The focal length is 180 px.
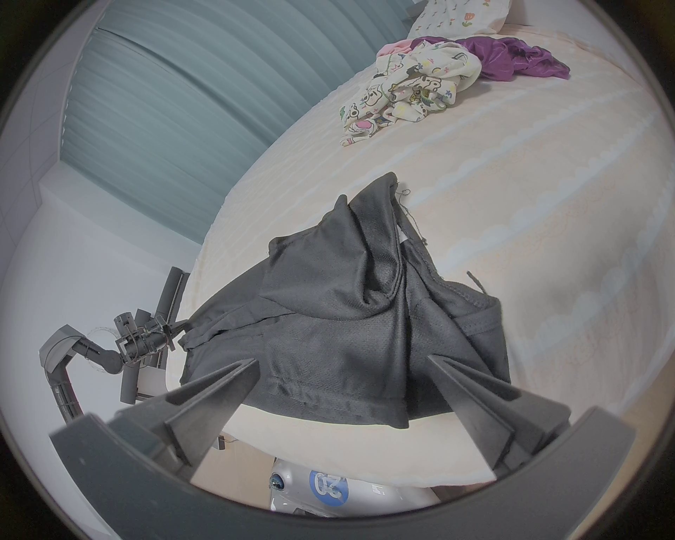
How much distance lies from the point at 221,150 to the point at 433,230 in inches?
74.02

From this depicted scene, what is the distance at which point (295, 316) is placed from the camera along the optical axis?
0.180 m

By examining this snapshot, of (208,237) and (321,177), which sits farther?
(208,237)

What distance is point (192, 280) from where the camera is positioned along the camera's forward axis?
784mm

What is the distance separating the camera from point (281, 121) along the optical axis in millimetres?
1158

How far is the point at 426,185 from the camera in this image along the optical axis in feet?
0.539

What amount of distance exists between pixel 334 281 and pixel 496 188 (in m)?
0.165

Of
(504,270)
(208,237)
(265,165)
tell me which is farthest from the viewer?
(208,237)

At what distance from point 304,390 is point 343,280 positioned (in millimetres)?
98

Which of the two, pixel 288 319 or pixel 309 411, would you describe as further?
pixel 288 319

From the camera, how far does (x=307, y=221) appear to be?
0.270 m

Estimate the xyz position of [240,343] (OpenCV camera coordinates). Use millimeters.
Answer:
(-137, 103, 231)

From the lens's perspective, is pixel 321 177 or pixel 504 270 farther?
pixel 321 177

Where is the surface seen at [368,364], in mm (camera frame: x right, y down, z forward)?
(22, 66, 118)

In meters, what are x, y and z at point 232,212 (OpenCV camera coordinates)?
(-0.477, -0.265, 0.743)

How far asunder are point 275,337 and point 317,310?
6.1 cm

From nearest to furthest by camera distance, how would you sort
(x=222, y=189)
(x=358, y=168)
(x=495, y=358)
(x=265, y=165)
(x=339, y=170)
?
(x=495, y=358) < (x=358, y=168) < (x=339, y=170) < (x=265, y=165) < (x=222, y=189)

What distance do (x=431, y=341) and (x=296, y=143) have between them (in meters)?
0.726

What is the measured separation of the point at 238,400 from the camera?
0.068 meters

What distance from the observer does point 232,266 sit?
42.1 centimetres

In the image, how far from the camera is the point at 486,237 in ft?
0.366

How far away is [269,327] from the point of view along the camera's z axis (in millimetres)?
199

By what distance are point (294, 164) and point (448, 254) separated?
1.580ft
